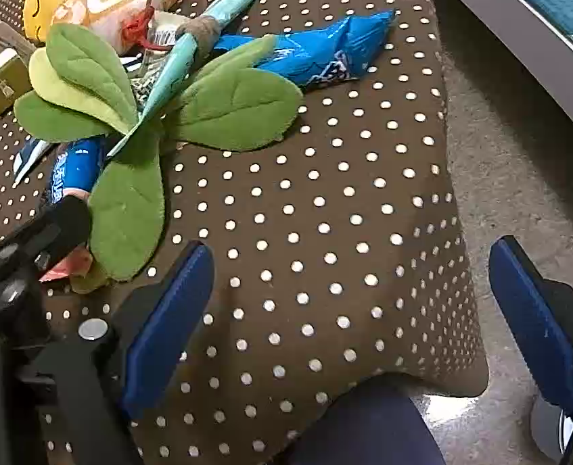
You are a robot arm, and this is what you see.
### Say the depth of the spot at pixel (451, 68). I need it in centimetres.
100.4

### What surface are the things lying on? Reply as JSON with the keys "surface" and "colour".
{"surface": "cloth-covered table", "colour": "brown"}

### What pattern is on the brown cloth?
White polka dots

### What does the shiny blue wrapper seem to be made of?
Plastic or foil

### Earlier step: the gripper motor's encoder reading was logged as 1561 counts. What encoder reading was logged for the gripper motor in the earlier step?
1561 counts

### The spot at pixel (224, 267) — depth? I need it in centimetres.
15.5

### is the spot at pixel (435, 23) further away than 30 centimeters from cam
nope

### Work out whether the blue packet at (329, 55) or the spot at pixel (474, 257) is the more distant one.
spot at pixel (474, 257)

